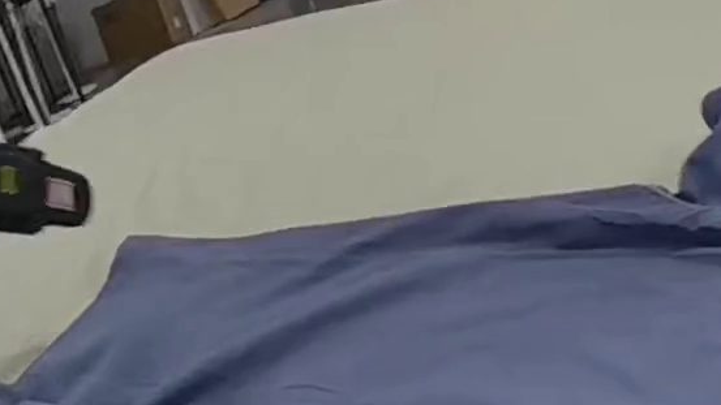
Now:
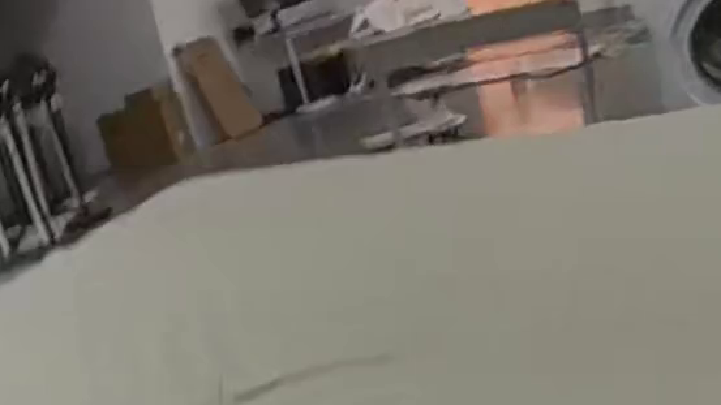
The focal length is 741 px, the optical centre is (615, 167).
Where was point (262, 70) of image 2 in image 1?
out of view
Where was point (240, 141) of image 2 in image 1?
[236, 20]
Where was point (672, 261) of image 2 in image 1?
[666, 75]
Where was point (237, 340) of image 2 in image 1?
[209, 180]
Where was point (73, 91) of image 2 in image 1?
out of view
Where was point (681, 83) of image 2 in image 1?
out of view
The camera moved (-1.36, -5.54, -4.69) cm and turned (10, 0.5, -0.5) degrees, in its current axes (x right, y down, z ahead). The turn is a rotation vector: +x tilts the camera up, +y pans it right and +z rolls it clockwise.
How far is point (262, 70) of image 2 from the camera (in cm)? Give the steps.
Match in image 1: out of view, so can't triangulate
Estimated depth ≈ 623.6 cm
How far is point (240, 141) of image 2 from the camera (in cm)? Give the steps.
Match in image 1: (236, 20)
Lens distortion: too large to triangulate
Estimated depth ≈ 546.2 cm
